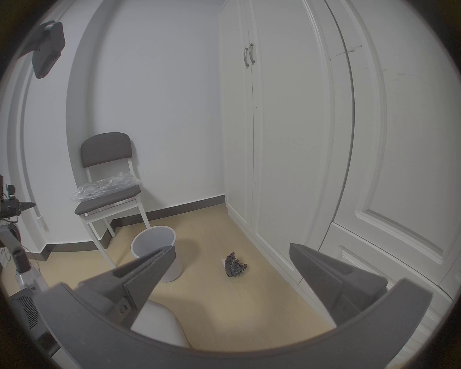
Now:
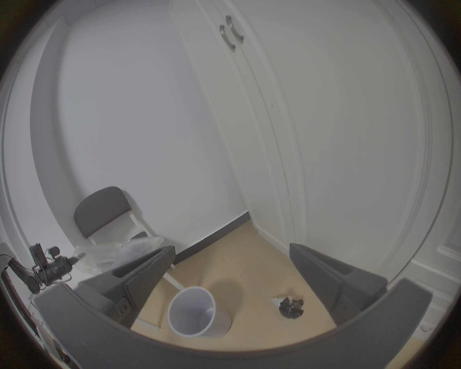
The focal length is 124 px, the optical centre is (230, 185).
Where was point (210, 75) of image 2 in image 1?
[228, 77]
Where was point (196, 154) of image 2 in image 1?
[198, 132]
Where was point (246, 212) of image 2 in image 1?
[223, 194]
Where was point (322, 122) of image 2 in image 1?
[277, 121]
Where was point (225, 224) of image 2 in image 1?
[202, 198]
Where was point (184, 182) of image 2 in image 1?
[181, 150]
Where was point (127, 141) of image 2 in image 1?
[149, 102]
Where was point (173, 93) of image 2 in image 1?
[197, 79]
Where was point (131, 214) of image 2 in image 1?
[130, 161]
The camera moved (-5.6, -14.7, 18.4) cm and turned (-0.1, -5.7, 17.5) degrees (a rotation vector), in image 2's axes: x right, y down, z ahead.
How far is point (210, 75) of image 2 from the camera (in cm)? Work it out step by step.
Same point in image 1: (228, 77)
Lens distortion: too large to triangulate
Depth by eye: about 42.8 cm
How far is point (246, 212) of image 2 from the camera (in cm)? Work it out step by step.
Same point in image 1: (223, 194)
Lens distortion: small
With the camera's turn undone = (223, 194) rotated by (0.1, 5.7, -17.5) degrees = (238, 194)
Parallax in y = 194 - 212 = -18 px
Pixels from centre = 194 - 185 = 9 px
Depth = (focal length * move down - pixels from centre * move ahead) / parallax = (124 * (-14.7) - 9 * 18.4) / (-18) = (-1822.8 - 165.6) / (-18) = -1988.4 / (-18) = 110.5 cm
